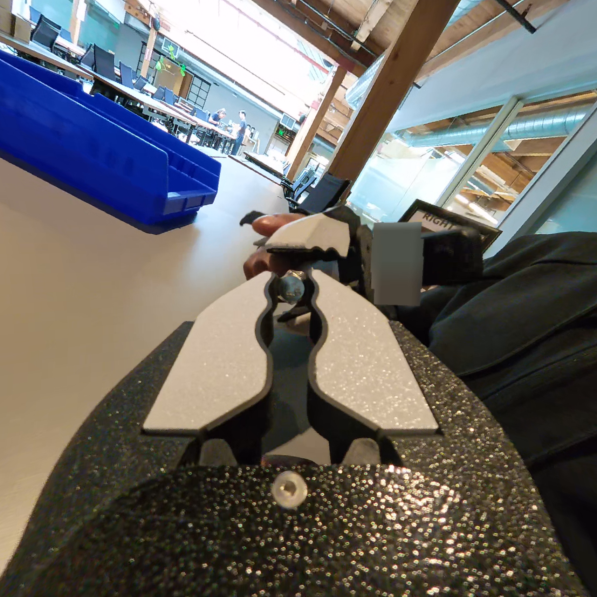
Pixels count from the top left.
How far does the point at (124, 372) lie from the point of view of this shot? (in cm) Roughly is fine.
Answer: 19
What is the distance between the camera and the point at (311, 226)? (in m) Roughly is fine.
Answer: 0.17
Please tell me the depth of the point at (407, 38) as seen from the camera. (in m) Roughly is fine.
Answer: 1.41
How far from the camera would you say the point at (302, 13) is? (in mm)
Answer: 4688
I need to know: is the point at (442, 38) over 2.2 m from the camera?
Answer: Yes.
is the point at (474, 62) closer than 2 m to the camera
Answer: No.
